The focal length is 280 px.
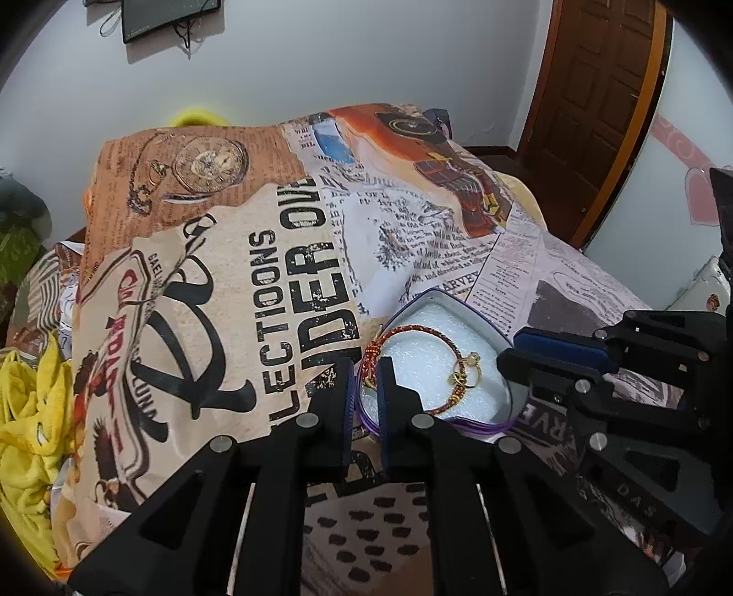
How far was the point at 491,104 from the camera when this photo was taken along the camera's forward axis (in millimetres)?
1431

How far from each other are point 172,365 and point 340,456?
14.6cm

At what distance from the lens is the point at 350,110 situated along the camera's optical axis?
564 mm

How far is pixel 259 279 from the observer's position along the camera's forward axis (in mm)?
208

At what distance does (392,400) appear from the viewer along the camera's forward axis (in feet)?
0.30

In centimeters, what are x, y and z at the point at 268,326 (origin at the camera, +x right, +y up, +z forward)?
(-7.1, -2.2, 19.1)

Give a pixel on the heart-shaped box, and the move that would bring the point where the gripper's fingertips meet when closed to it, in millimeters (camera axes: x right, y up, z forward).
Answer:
[458, 362], offset (55, -6, 30)

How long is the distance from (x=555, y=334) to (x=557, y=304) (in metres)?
0.11

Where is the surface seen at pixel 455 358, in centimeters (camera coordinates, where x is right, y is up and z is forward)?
(5.4, -3.8, 16.3)

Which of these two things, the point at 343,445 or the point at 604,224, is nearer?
the point at 343,445

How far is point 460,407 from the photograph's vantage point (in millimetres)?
142

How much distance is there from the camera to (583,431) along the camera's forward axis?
0.230 ft

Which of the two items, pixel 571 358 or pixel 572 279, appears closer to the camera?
pixel 571 358

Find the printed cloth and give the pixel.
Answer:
[220, 284]

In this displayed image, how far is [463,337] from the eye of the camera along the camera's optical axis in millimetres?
172

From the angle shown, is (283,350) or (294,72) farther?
(294,72)

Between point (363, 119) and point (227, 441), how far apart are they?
2.067 ft

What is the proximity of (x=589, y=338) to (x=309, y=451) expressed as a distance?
0.13 m

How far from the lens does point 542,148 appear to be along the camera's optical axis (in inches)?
59.21
